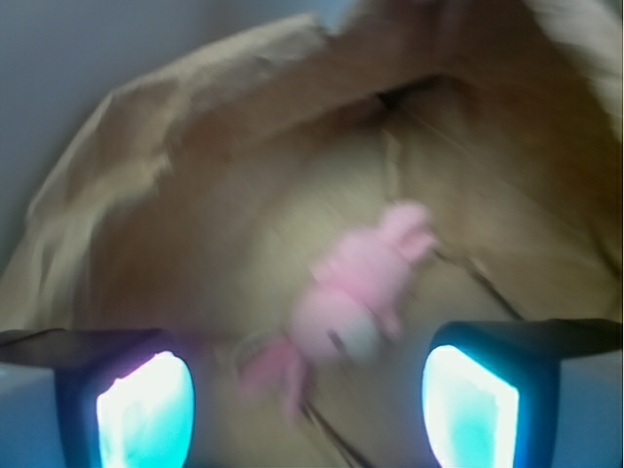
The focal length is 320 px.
the spot at <568, 200> vs the spot at <550, 53> farther: spot at <568, 200>
measured depth of the spot at <531, 214> (centimetres): 15.7
depth reading for the spot at <349, 195> (centimetres): 16.7
farther of the spot at <190, 146> and the spot at <577, 250>: spot at <577, 250>
measured depth of the spot at <537, 28> (centimetres): 7.0
distance the spot at <537, 28> to the spot at <190, 146> (centimetres): 10.6
